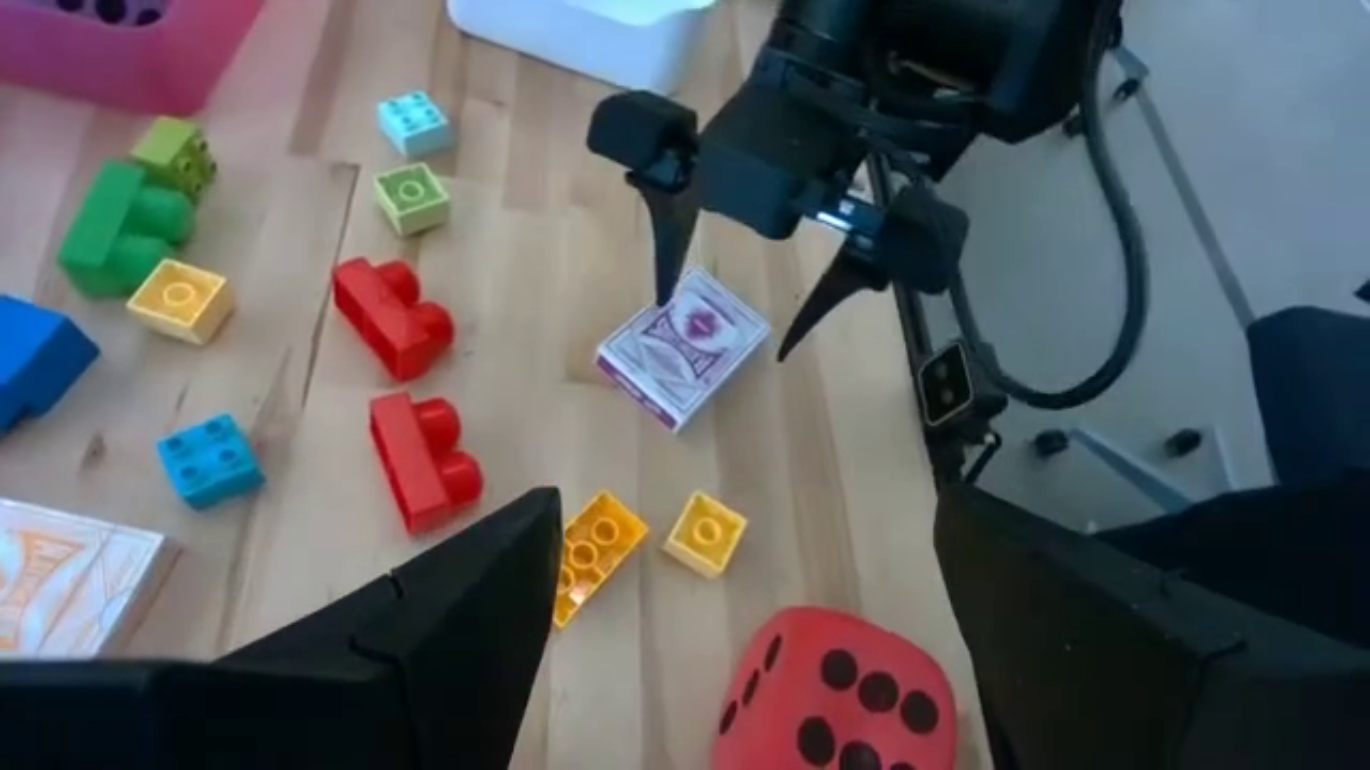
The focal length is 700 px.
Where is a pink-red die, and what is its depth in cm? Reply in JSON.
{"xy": [840, 702], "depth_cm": 27.7}
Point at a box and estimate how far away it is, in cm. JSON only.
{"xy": [673, 353], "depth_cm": 40.5}
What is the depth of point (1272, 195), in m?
2.268
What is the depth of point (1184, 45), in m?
2.584
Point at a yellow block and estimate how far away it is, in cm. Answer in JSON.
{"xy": [183, 300], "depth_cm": 34.8}
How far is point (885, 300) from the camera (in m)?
0.490
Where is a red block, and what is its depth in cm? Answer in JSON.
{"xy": [401, 324], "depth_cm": 35.6}
